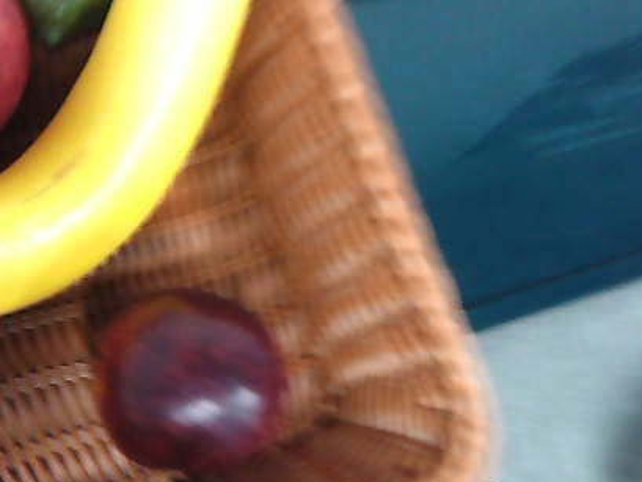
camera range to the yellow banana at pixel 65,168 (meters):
0.22
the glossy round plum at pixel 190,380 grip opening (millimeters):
57
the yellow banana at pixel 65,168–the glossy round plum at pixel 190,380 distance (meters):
0.08
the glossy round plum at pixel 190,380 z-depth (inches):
8
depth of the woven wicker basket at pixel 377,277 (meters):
0.24
